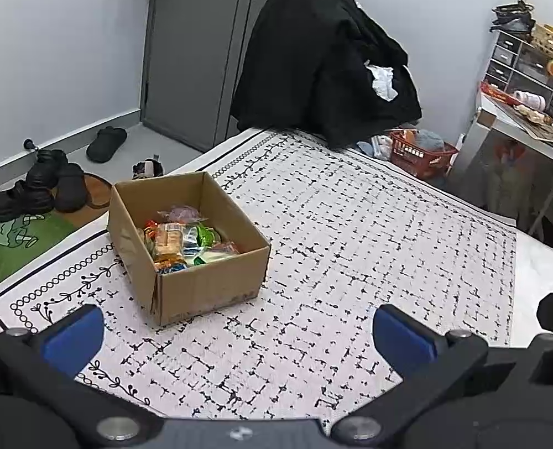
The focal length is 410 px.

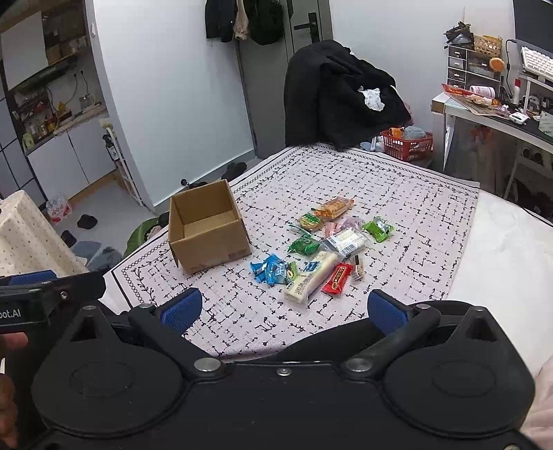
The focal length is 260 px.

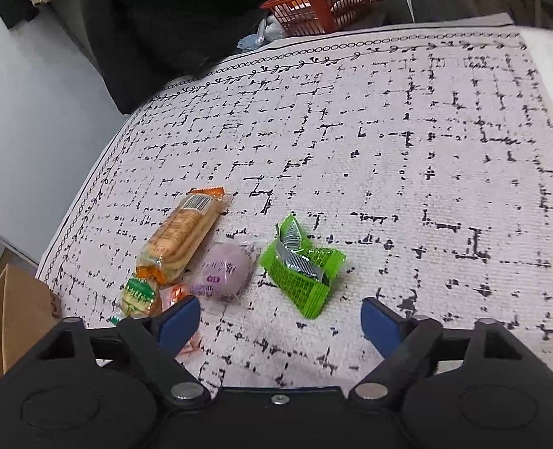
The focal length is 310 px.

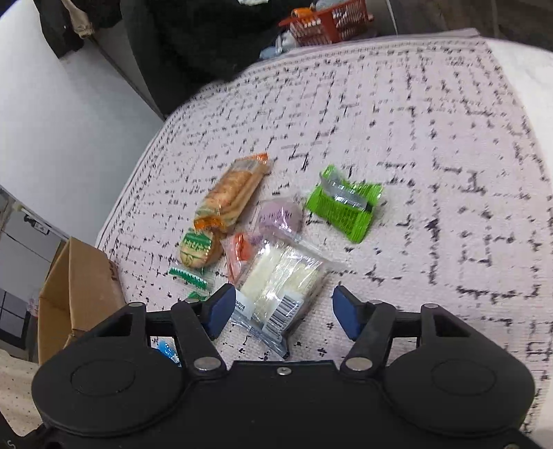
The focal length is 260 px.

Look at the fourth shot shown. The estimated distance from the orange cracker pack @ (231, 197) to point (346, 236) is 0.114 m.
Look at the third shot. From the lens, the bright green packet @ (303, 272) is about 0.181 m away.
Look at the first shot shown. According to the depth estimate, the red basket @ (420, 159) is 0.943 m from the camera.
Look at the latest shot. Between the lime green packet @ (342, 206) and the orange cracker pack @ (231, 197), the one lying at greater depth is the orange cracker pack.
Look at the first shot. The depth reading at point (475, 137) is 0.876 m.
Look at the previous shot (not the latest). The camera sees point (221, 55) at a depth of 0.476 m.
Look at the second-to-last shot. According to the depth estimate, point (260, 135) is 0.320 m from the camera.
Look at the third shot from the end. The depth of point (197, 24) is 1.180 m.
